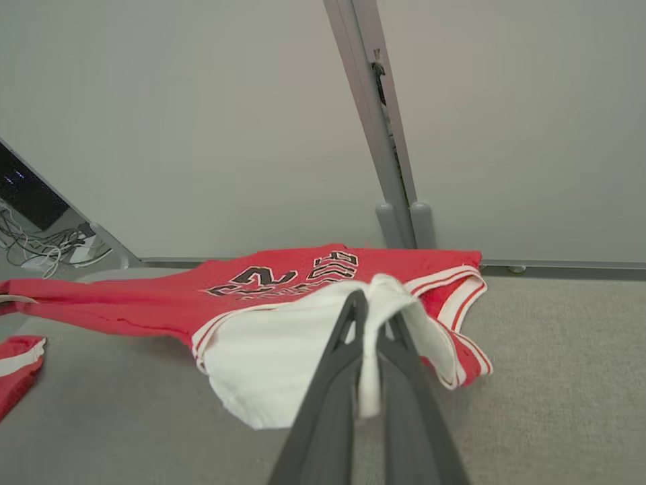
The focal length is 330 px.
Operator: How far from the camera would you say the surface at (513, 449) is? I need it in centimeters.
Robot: 19.5
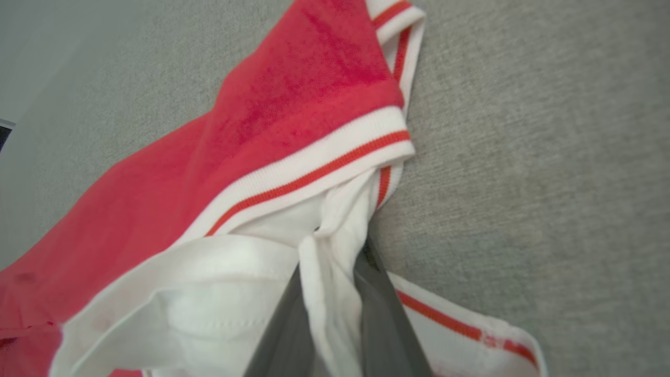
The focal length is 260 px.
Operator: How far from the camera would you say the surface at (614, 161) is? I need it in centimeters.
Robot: 6.6
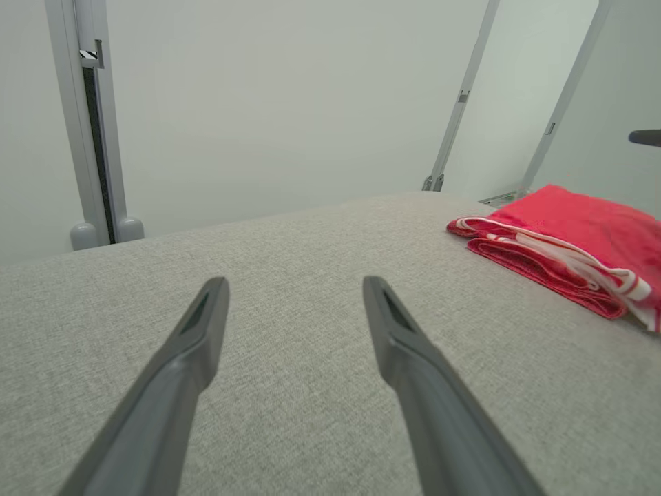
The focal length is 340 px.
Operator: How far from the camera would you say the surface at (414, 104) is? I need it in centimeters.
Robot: 92.1
